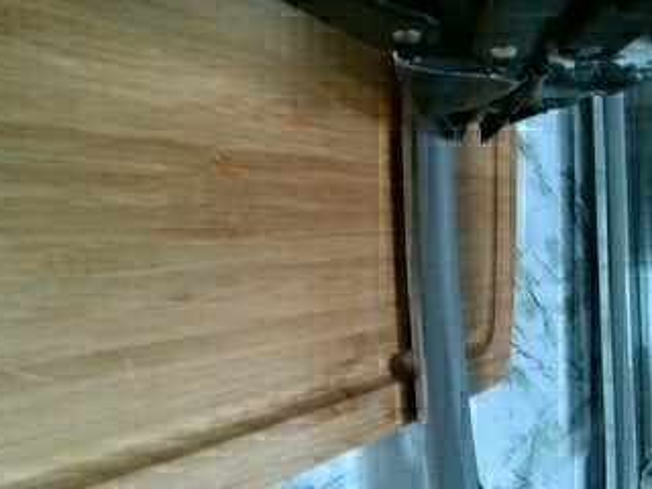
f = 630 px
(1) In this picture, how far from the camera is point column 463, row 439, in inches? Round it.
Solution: 7 inches
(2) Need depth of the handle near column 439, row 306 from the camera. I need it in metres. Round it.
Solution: 0.19 metres
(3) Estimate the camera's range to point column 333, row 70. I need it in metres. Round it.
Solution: 0.18 metres
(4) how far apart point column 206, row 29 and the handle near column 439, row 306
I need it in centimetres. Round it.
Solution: 10 centimetres
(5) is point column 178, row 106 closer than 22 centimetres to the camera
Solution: yes
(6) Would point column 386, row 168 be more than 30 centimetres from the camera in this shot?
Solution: no
